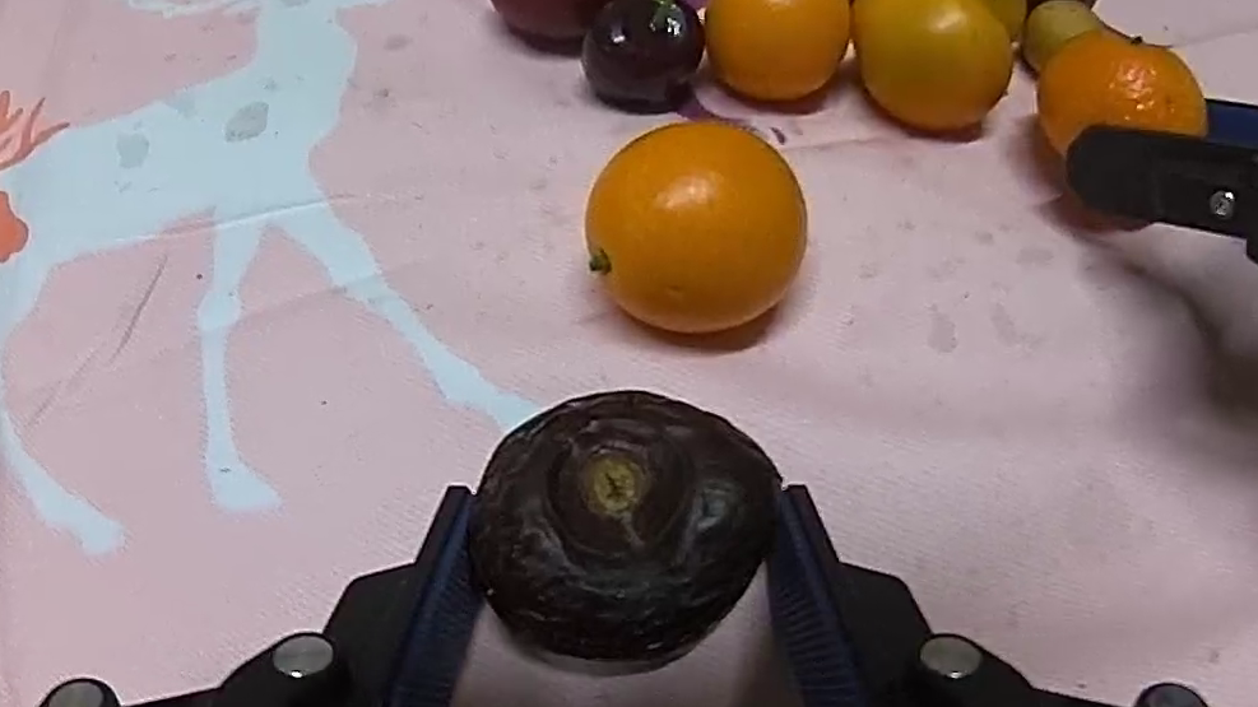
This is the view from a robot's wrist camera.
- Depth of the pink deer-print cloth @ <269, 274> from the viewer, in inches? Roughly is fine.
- Roughly 6 inches from the viewpoint.
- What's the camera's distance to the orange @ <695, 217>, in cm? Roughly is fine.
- Depth: 13 centimetres.
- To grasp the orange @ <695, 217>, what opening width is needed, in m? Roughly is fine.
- Roughly 0.04 metres.
